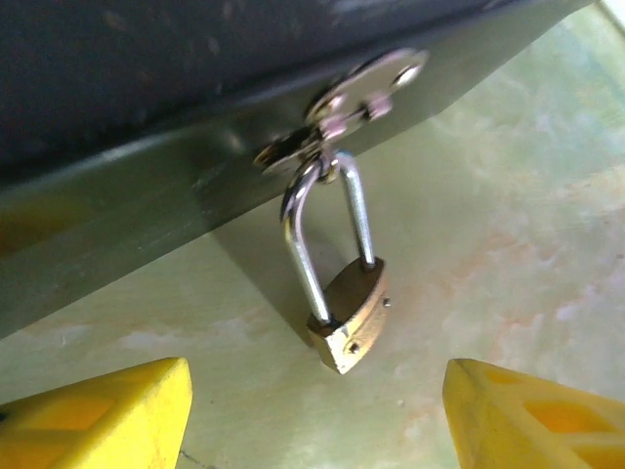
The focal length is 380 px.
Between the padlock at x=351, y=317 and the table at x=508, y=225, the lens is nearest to the padlock.
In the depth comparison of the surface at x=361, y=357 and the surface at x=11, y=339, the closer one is the surface at x=11, y=339.
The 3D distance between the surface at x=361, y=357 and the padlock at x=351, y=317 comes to 22 millimeters.
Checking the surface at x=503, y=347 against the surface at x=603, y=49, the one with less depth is the surface at x=503, y=347.
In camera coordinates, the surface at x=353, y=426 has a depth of 124 millimeters.
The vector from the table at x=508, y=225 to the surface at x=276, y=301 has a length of 117 millimeters.
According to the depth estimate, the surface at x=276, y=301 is 124 millimeters from the camera.
